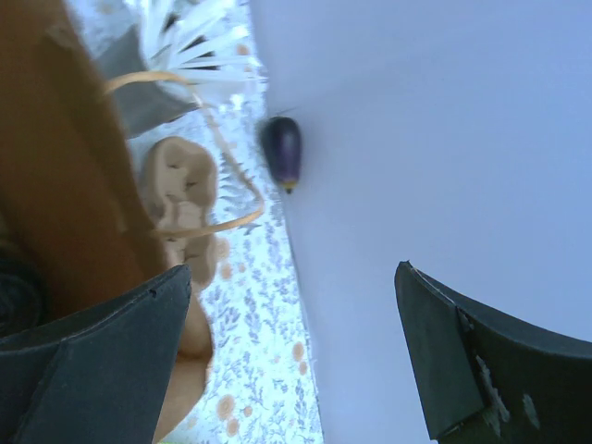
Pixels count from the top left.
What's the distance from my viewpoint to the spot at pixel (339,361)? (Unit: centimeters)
Maybe 77.0cm.
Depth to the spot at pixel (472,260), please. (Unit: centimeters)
Estimated at 59.0cm.
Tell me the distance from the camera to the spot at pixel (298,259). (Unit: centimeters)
About 78.6cm.
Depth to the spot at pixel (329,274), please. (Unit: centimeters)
74.9cm.
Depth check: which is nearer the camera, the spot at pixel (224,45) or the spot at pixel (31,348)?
The spot at pixel (31,348).
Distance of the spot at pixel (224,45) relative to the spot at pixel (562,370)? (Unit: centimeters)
Approximately 46.6cm.
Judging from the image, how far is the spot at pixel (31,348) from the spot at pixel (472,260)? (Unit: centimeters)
They're about 62.3cm apart.
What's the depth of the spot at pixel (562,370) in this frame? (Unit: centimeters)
5.6cm, roughly.
